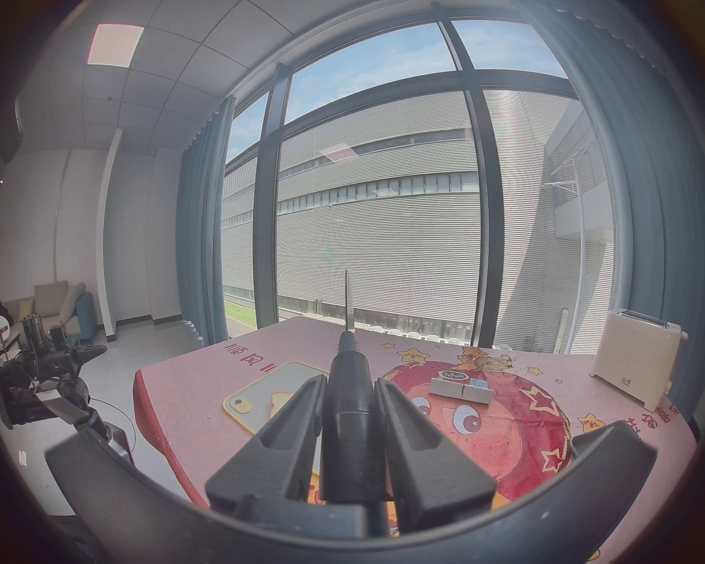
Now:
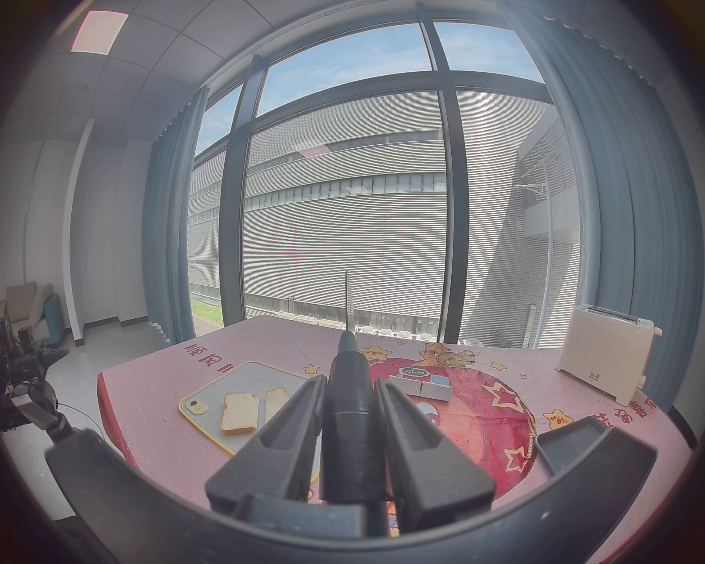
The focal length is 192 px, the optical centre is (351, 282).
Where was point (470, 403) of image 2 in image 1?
[508, 406]
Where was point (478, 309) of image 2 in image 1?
[510, 312]
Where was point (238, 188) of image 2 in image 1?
[270, 192]
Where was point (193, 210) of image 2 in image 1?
[227, 214]
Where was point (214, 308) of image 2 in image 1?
[247, 309]
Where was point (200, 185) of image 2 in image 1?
[233, 189]
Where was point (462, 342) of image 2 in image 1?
[495, 346]
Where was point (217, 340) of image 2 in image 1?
[257, 340]
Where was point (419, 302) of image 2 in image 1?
[451, 304]
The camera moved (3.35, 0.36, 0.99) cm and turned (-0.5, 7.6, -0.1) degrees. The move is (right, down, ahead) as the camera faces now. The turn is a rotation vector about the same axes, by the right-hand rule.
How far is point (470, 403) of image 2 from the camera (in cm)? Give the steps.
In image 1: (508, 406)
Lens distortion: too large to triangulate
Depth by eye: about 26.9 cm
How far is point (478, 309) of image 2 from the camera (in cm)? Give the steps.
In image 1: (510, 312)
Lens distortion: too large to triangulate
Depth by eye: about 77.3 cm
